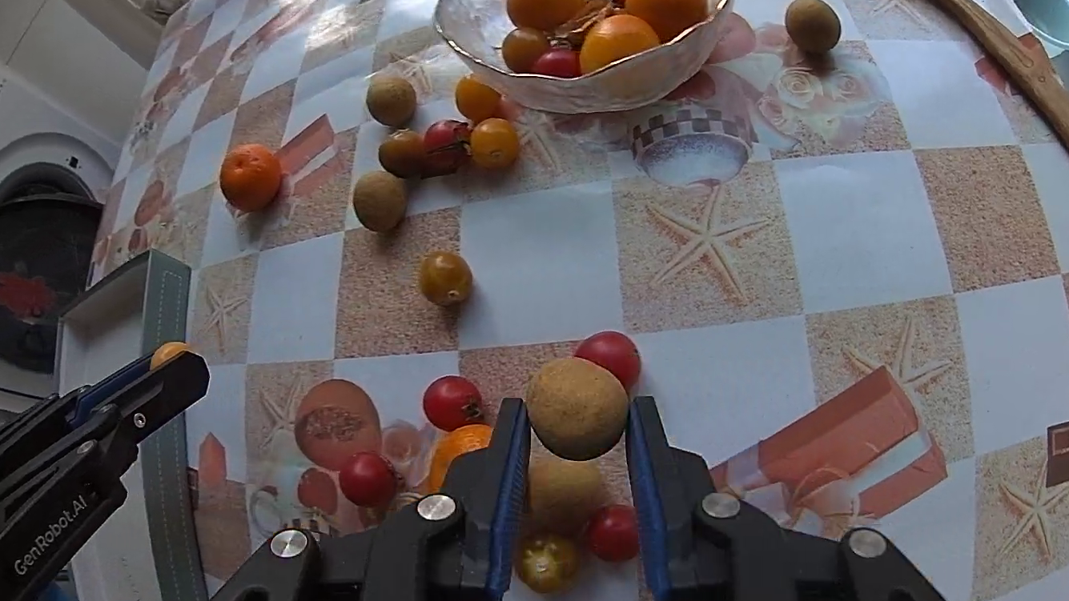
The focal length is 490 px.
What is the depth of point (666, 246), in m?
0.182
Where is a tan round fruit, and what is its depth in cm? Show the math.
Position in the image: (576, 402)
Edges: (529, 383), (620, 434)
Span in the image = √((620 − 529)² + (434 − 383)²) = 104 px
Physical span ≈ 2.4 cm
Depth = focal length × physical span / span in the image = 490 × 2.4 / 104 = 11.3 cm
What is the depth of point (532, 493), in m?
0.149
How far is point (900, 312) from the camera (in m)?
0.154
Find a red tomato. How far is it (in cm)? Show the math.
Position in the image: (607, 349)
Edges: (588, 338), (640, 371)
Span in the image = √((640 − 588)² + (371 − 338)²) = 62 px
Physical span ≈ 2.0 cm
Depth = focal length × physical span / span in the image = 490 × 2.0 / 62 = 15.8 cm
